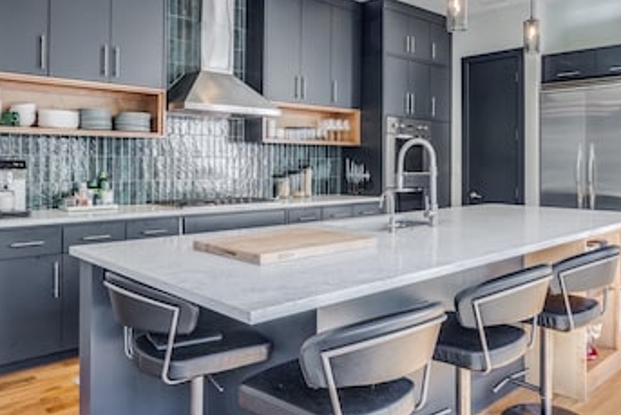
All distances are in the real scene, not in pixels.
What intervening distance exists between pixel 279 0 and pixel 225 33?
0.62 metres

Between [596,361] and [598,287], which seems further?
[596,361]

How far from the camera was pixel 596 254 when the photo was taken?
7.81 ft

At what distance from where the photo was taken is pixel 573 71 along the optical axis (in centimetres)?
508

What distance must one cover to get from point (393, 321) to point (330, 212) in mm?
3425

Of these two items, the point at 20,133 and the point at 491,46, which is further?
the point at 491,46

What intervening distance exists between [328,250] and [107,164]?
8.93ft

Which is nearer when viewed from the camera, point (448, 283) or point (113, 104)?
point (448, 283)

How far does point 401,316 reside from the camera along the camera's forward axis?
1.49m

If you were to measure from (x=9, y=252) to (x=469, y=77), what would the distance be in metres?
4.61

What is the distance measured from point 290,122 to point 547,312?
350cm

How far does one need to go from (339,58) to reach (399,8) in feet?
2.69

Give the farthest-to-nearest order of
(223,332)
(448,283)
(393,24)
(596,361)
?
(393,24), (596,361), (448,283), (223,332)

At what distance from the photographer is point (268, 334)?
2.06 meters

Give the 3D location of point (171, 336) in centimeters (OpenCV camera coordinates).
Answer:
(-41, 38, 177)

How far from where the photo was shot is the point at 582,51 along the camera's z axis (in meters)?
5.00

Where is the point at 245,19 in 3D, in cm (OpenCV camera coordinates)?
(-57, -166, 497)

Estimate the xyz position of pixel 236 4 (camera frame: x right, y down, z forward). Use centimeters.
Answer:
(-64, -177, 492)

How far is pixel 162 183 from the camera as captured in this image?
454 cm

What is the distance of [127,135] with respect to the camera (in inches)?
160

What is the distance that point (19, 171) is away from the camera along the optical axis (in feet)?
12.3

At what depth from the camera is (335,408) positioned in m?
1.43

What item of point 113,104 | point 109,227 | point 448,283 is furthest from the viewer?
point 113,104
